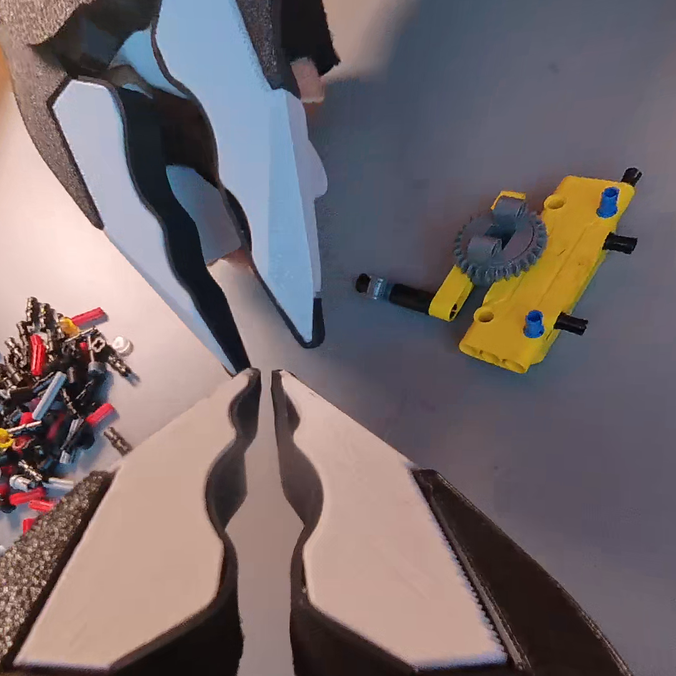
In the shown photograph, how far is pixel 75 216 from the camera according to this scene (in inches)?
10.65

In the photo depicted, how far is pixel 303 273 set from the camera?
14.7cm

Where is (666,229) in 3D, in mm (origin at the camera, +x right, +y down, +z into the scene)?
(111, -34, 199)

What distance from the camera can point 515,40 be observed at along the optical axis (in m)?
0.256

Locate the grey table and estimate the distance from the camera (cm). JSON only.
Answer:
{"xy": [585, 543], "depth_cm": 15.4}

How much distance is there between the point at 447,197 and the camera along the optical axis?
0.739ft

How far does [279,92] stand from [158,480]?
103mm

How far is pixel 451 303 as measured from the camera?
0.620 feet

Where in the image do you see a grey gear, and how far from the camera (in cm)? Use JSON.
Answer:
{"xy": [521, 251], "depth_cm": 18.1}

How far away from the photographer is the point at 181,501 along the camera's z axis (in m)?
0.083

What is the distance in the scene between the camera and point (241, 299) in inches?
8.79

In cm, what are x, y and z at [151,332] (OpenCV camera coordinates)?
(-8.6, -0.1, 22.5)

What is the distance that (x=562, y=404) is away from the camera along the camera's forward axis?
176 mm
